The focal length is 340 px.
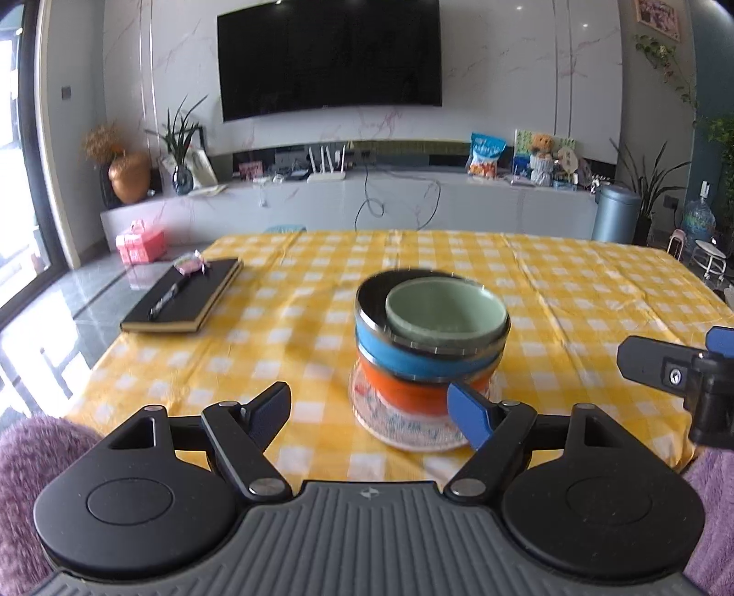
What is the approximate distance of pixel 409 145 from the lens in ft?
5.642

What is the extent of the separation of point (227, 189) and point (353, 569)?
1942mm

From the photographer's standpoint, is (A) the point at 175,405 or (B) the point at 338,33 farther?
(B) the point at 338,33

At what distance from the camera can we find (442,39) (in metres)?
1.359

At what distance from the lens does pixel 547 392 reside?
31.5 cm

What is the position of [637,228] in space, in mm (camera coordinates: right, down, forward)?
(1596, -464, 1521)

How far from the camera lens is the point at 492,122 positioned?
1583mm

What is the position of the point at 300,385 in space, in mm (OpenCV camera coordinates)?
(-69, 81, 338)

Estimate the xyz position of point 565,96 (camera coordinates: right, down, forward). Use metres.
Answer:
(1.123, -1.190, 1.427)

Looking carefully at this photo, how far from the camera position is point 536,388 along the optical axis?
32.0 cm

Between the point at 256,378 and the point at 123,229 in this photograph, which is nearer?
the point at 256,378

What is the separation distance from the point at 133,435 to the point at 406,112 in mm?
1890

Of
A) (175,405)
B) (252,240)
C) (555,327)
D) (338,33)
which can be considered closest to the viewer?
(175,405)

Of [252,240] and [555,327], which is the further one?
[252,240]

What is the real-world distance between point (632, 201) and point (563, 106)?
2.229 ft

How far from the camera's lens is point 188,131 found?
1605mm

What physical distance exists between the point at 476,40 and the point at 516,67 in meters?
0.262

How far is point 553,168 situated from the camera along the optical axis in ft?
5.145

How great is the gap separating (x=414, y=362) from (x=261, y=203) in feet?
5.465

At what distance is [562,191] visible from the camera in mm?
1517

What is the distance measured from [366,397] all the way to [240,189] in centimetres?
166.6

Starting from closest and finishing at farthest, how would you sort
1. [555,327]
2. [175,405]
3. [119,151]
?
[175,405] → [555,327] → [119,151]

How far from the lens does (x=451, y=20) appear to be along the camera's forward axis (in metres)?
1.290
